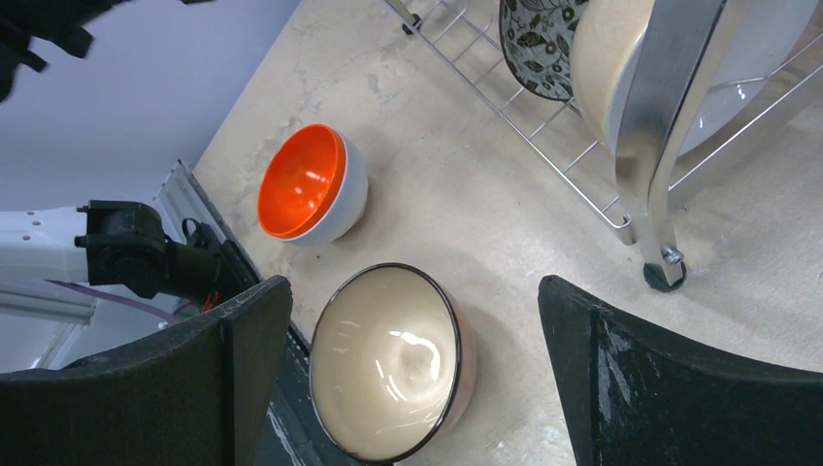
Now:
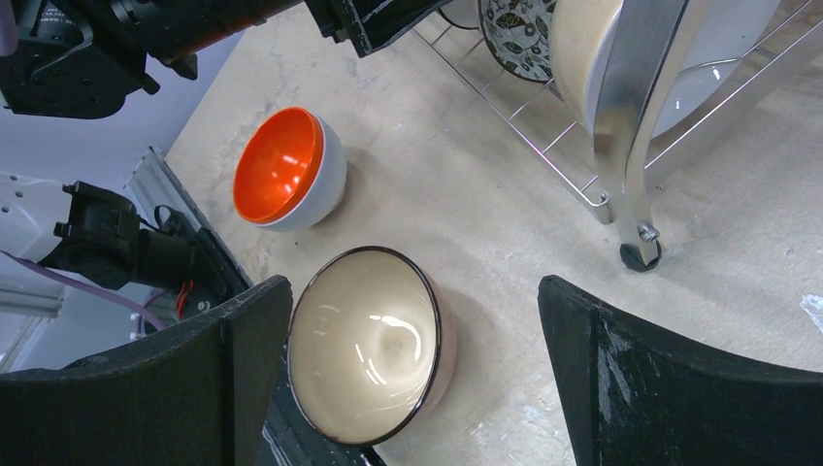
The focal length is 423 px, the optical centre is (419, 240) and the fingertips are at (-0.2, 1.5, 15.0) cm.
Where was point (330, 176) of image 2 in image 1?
[352, 191]
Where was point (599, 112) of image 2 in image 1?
[621, 135]
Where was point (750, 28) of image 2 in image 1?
[778, 47]
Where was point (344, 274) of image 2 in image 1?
[364, 290]
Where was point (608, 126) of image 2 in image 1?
[630, 150]
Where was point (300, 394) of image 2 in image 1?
[321, 409]
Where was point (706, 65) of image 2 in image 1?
[731, 84]
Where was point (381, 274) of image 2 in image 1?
[401, 290]
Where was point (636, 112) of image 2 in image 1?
[659, 140]
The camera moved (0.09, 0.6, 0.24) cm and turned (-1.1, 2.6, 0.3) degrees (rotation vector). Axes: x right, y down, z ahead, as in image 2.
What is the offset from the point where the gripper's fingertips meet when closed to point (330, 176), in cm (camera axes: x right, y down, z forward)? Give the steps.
Match in image 1: (352, 191)
Lens distortion: small
Without the rotation = (352, 191) rotated by (1.1, -2.6, -0.3) degrees = (332, 183)
Shift in y = 183 - 176 = 7 px, too small to triangulate
Depth by eye: about 36.5 cm
Right of the camera = (x - centre x) * depth / focal length = (330 - 419) * 36.5 / 423 = -7.7 cm
Down from the camera = (y - centre y) * depth / focal length = (176 - 240) * 36.5 / 423 = -5.5 cm
From the fingertips = (right, down, depth) - fingertips = (-7.7, -5.5, 36.5) - (-0.2, 1.5, 15.0) = (-7.5, -7.0, 21.5) cm
Between the fingers? no
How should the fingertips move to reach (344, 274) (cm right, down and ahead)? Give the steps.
Match in image 1: (364, 290)
Lens distortion: small
Without the rotation = (364, 290) rotated by (1.1, -2.6, -0.3) degrees = (345, 282)
Shift in y = 282 - 274 = 8 px, too small to triangulate
Depth by eye: about 31.7 cm
Right of the camera = (x - centre x) * depth / focal length = (344 - 419) * 31.7 / 423 = -5.6 cm
Down from the camera = (y - centre y) * depth / focal length = (274 - 240) * 31.7 / 423 = 2.5 cm
From the fingertips = (right, down, depth) - fingertips = (-5.6, 2.5, 31.7) - (-0.2, 1.5, 15.0) = (-5.4, 1.0, 16.7) cm
Between the fingers? no
